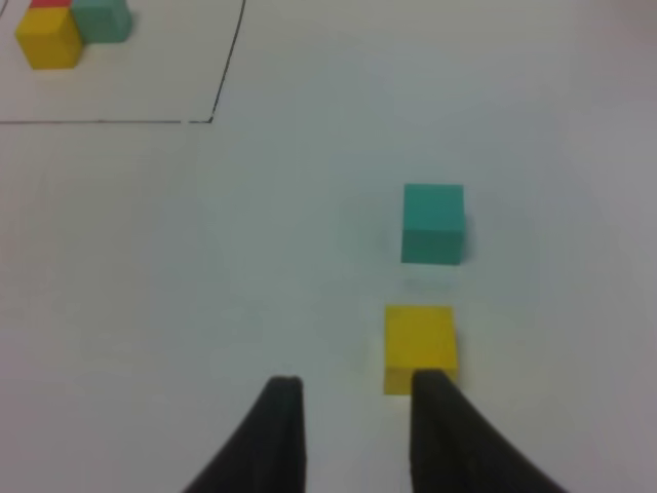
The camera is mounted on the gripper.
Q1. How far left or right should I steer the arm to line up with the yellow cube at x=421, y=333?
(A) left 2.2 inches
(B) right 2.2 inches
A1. B

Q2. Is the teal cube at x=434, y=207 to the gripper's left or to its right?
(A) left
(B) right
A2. B

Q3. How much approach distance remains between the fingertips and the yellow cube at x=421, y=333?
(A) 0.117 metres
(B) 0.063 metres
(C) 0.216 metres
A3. C

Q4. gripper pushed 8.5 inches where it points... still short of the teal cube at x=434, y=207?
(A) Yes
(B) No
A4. A

